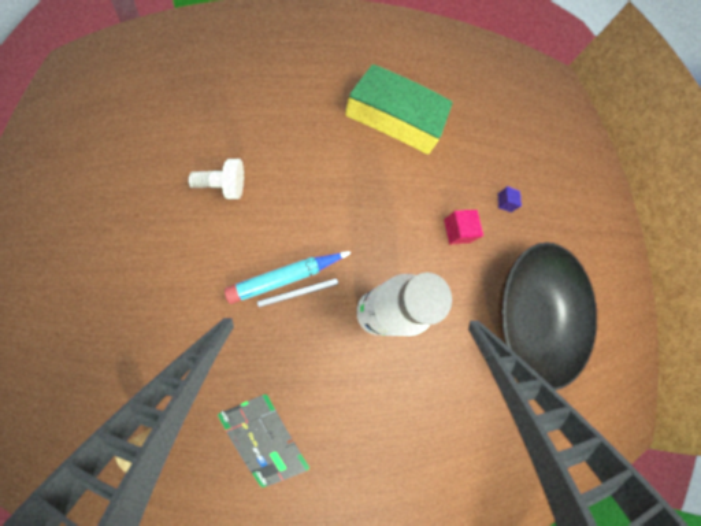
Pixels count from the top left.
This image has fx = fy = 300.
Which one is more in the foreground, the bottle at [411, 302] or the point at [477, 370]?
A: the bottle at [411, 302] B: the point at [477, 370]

A

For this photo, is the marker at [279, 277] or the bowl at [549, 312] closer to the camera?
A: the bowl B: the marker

B

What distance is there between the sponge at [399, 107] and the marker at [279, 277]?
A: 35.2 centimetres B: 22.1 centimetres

B

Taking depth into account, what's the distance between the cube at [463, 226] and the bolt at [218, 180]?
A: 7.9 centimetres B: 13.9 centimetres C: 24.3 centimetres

C

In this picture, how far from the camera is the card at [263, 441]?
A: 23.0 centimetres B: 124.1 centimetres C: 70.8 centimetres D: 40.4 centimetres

A

